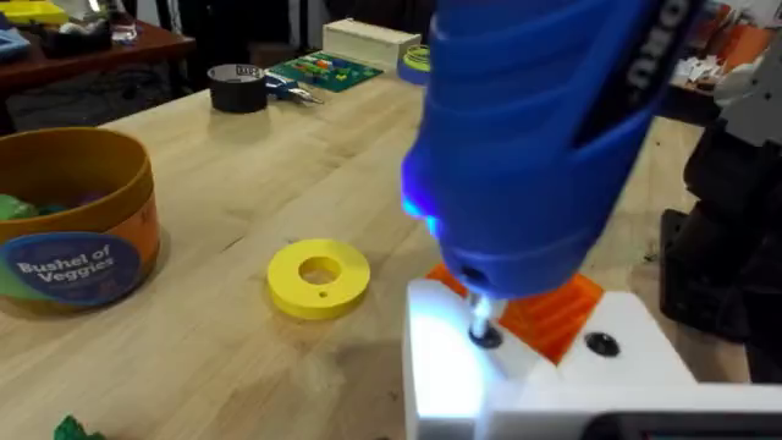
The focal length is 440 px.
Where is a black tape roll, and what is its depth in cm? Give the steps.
Pixel: (238, 88)
Edges: (209, 88), (265, 88)
Span in pixels = 265 - 209 = 56 px
Real span: about 8.1 cm
Distance = focal length * real span / span in pixels = 440 * 8.1 / 56 = 63.6 cm
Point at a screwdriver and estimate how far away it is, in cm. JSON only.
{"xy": [538, 135], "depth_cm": 9.1}
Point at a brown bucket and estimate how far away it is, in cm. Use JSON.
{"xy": [86, 226], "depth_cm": 30.1}
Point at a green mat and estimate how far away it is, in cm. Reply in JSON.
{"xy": [324, 71], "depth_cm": 85.7}
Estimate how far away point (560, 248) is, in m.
0.110
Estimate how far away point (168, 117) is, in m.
0.639
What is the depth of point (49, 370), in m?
0.306
